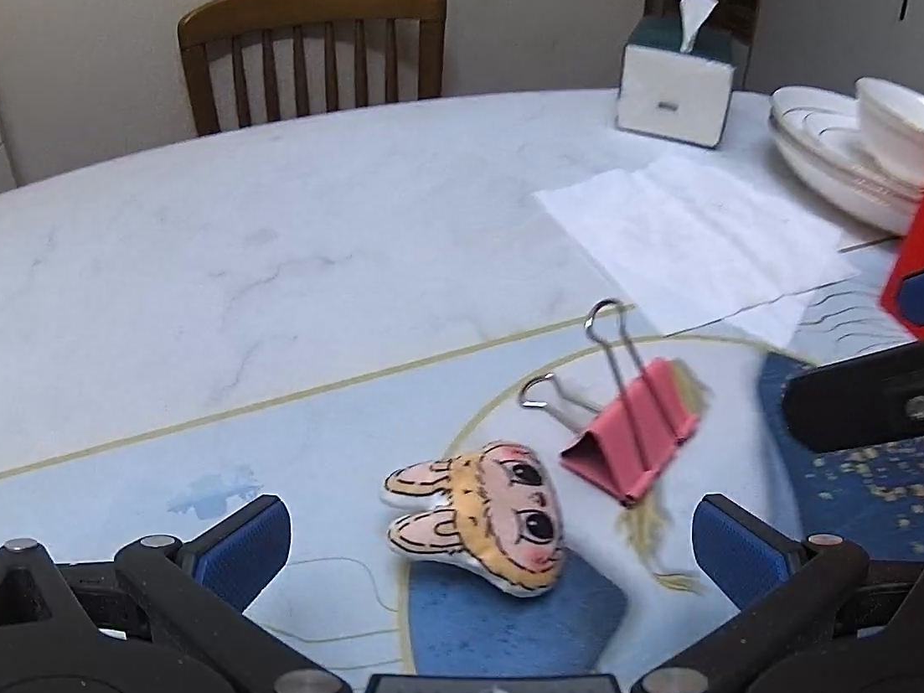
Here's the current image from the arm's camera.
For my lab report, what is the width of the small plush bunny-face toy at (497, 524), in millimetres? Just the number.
51
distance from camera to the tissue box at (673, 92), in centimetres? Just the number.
44.8
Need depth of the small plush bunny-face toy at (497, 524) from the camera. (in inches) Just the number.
7.1
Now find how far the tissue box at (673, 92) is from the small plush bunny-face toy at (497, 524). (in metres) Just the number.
0.394
